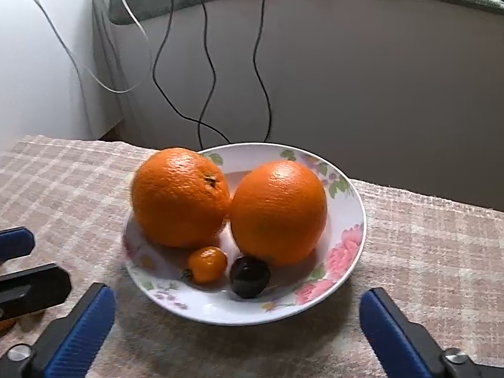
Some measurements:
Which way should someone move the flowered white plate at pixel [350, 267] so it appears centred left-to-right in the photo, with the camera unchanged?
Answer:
Left.
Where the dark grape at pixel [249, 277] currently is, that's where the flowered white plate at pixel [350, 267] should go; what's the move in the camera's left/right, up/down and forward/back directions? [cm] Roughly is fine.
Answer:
Left 6 cm, down 1 cm, forward 1 cm.
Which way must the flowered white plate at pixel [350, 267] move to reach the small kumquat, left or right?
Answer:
Left.
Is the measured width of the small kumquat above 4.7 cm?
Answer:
No.
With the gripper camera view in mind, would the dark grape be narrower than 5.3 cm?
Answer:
Yes.
